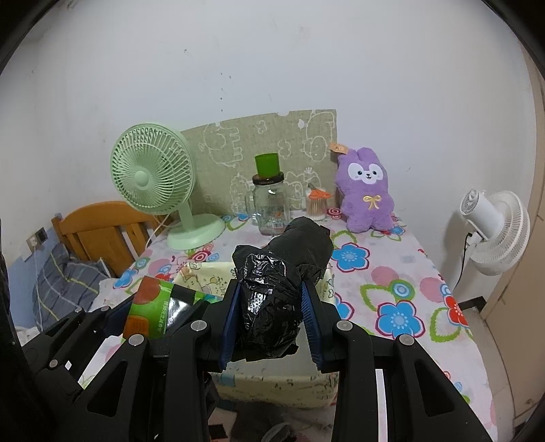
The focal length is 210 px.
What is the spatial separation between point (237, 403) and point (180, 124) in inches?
25.61

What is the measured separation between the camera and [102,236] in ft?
2.372

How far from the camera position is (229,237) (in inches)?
20.41

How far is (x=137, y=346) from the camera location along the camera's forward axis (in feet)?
0.195

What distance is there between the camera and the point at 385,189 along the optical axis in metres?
0.440

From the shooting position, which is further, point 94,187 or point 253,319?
point 94,187

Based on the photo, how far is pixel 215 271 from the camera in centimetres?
26.9

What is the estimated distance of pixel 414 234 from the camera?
23.68 inches

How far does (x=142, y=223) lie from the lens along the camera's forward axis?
2.250 ft

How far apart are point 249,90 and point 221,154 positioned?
198 mm

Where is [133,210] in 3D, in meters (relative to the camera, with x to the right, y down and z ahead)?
(-0.495, -0.081, 0.634)

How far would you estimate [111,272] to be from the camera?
31.71 inches

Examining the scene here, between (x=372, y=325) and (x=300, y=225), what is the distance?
0.214 meters

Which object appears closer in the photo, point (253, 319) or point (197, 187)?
point (253, 319)

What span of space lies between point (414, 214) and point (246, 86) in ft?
2.084

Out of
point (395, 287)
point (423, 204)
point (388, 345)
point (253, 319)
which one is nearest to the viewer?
point (388, 345)

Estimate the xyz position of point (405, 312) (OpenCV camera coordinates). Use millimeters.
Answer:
(203, 120, 252)
